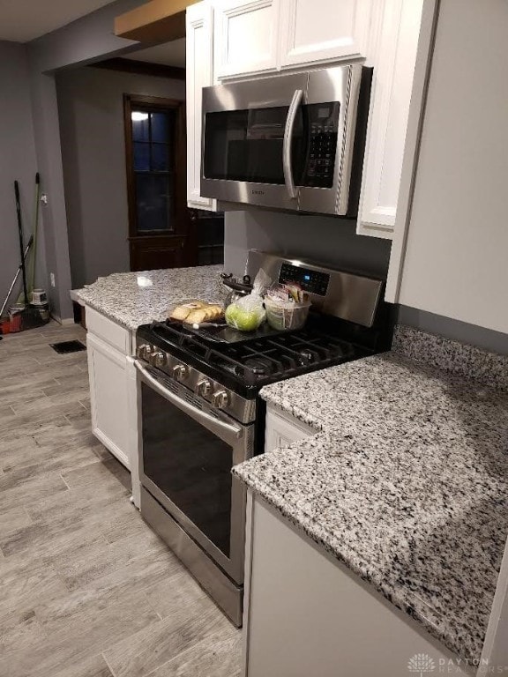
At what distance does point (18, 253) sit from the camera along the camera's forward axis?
15.9 feet

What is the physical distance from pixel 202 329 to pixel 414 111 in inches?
49.1

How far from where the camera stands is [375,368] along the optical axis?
5.49ft

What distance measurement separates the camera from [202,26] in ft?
6.50

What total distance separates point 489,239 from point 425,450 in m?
0.67

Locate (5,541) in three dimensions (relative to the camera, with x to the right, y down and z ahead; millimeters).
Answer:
(-1049, 859, 2107)

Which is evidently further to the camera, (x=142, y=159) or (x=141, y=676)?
(x=142, y=159)

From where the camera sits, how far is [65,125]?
4.71 meters

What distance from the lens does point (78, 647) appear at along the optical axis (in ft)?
5.48

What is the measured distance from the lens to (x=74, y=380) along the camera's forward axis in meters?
3.68

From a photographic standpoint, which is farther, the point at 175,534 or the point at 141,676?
the point at 175,534

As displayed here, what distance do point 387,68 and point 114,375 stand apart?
5.51ft

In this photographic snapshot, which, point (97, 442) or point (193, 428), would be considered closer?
point (193, 428)

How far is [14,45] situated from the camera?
14.3 ft

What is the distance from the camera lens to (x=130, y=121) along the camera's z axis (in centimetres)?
505

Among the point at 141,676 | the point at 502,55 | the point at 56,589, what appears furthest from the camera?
the point at 56,589

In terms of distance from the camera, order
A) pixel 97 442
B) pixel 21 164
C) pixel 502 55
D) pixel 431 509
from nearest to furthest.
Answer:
pixel 502 55
pixel 431 509
pixel 97 442
pixel 21 164

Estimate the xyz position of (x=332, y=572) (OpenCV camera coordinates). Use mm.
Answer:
(151, 447, 952)

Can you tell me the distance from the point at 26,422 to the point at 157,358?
166 centimetres

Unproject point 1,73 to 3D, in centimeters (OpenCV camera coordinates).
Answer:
(-221, -231, 436)

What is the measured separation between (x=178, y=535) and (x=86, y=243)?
3.84 metres

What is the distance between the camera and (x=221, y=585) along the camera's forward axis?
5.79 feet

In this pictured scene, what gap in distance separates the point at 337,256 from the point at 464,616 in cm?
151
